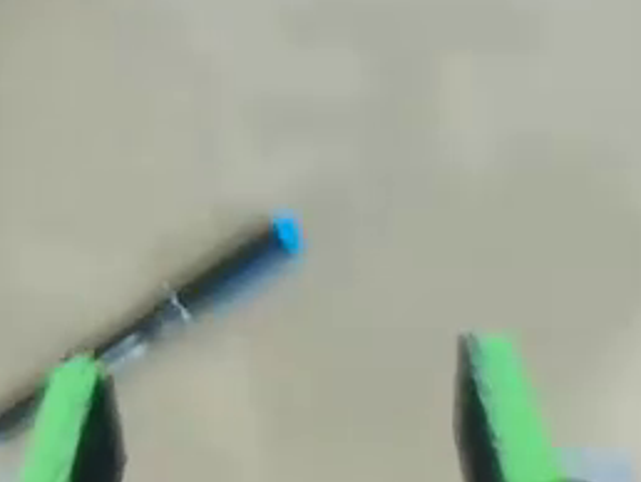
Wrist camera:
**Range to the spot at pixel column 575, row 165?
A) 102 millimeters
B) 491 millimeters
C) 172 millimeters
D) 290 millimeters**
D)

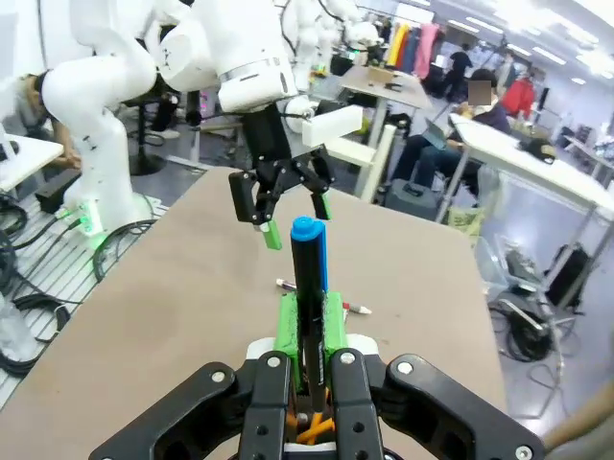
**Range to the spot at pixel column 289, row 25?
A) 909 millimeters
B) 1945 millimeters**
B)

